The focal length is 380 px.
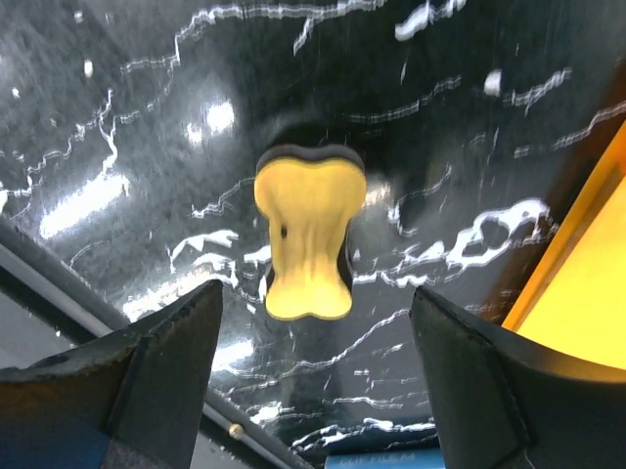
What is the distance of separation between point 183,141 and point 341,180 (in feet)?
0.199

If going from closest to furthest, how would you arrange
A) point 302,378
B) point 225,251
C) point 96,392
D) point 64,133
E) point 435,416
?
point 96,392 < point 435,416 < point 64,133 < point 225,251 < point 302,378

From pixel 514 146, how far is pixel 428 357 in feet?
0.262

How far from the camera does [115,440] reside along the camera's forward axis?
7.2 cm

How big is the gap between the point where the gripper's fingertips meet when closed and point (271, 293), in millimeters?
17

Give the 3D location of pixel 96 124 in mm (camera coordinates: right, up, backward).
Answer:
(-79, 41, -136)

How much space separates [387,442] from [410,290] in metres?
0.150

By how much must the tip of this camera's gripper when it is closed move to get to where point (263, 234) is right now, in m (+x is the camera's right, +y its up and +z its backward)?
(-0.021, 0.021, -0.013)

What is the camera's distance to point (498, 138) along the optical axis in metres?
0.133

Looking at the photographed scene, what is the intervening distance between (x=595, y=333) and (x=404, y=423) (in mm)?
133

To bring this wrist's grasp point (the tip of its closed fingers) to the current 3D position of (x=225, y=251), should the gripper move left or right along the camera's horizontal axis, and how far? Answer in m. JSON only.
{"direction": "left", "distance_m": 0.039}

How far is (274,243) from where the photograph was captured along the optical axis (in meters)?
0.140

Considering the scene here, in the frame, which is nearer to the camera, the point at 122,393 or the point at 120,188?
the point at 122,393

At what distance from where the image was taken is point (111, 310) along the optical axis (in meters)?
0.197

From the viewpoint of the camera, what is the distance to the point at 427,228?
0.157 m

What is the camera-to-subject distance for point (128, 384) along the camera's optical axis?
7.6 cm

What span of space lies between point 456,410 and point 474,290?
93 millimetres

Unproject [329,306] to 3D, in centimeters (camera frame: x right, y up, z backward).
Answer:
(0.5, -2.8, -15.9)

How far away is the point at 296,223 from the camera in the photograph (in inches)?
5.31

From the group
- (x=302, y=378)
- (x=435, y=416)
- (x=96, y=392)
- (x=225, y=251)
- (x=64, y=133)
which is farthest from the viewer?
(x=302, y=378)

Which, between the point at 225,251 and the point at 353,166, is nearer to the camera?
the point at 353,166

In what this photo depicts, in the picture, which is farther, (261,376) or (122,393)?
(261,376)

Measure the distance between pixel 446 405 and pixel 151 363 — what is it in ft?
0.247

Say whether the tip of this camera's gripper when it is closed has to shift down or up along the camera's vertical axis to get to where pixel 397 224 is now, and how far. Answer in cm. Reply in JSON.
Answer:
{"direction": "up", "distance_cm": 2.5}

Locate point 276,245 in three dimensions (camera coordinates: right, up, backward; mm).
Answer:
(-15, -3, -141)

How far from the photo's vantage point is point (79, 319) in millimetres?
204

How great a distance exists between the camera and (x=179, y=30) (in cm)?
11.7
